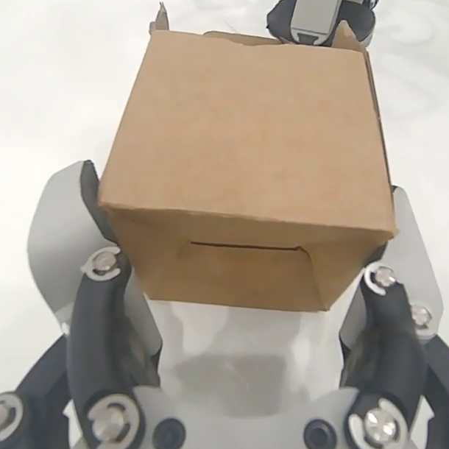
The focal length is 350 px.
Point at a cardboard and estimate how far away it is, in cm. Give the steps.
Location: (245, 186)
Edge pixels: (112, 148), (388, 175)
Size in the image = √((388 - 112)² + (175 - 148)²) = 277 px
Physical size ≈ 8.1 cm
Distance = focal length × physical size / size in the image = 350 × 8.1 / 277 = 10.2 cm
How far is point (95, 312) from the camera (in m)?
0.075
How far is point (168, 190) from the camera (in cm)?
9.6
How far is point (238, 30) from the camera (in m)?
0.277
